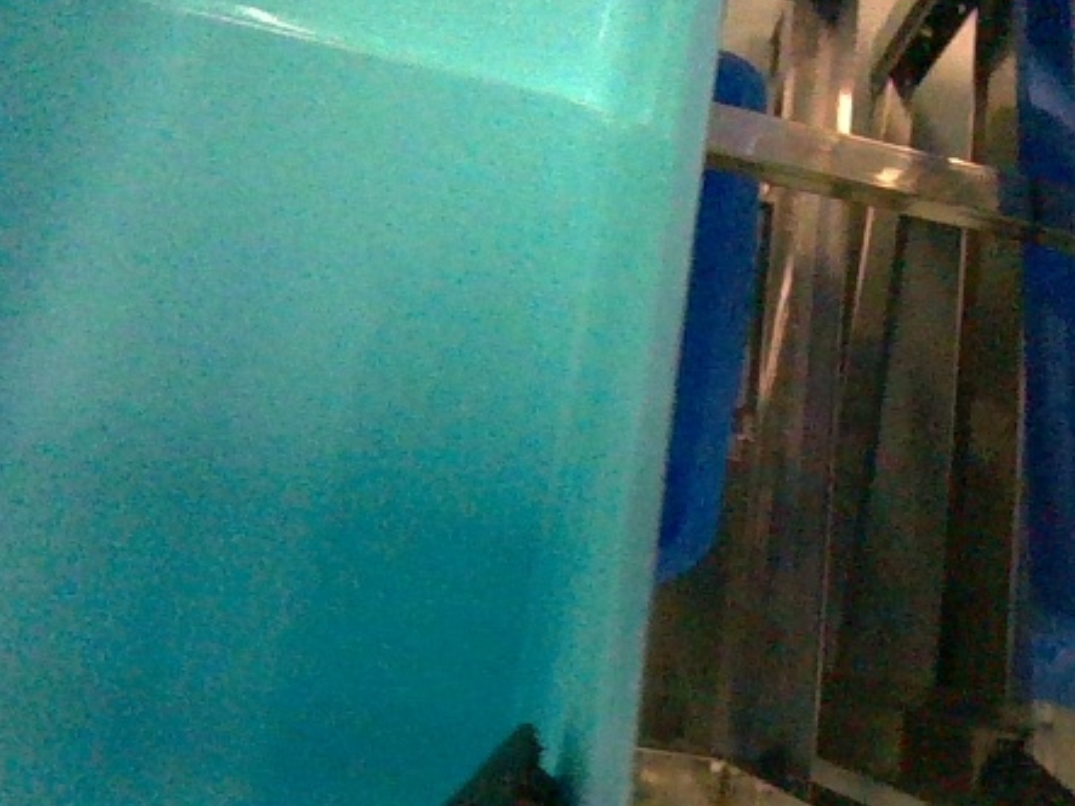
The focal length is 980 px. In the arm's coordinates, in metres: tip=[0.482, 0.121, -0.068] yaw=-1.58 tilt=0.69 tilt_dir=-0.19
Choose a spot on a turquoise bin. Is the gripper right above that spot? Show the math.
Turquoise bin: pixel (287, 231)
Going straight down, the gripper lands at: (669, 722)
Error right in the image ≈ -0.073 m
Error up in the image ≈ 0.089 m
Image right, in the arm's axes = (cos(yaw), sin(yaw)) = (cos(-1.58), sin(-1.58)) = (-0.009, -1.000)
Image up, in the arm's axes = (-sin(yaw), cos(yaw)) = (1.000, -0.009)
Move = error right × image right + error up × image up = -0.073 × (-0.009, -1.000) + 0.089 × (1.000, -0.009) = (0.090, 0.072) m
New position = tip + move = (0.482, 0.121) + (0.090, 0.072) = (0.572, 0.193) m
Distance to move = √(0.090² + 0.072²) = 0.115 m
Lined up (within 0.02 m)? 0.115 ≥ 0.02, so no
